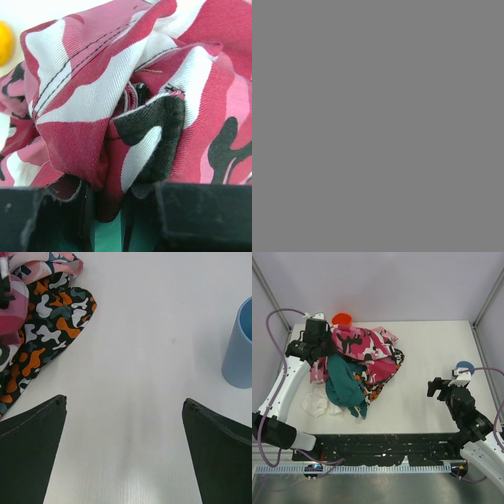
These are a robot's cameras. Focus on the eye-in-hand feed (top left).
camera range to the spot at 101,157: 3 inches
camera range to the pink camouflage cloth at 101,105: 3 inches
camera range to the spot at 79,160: 3 inches
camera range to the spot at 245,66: 5 inches
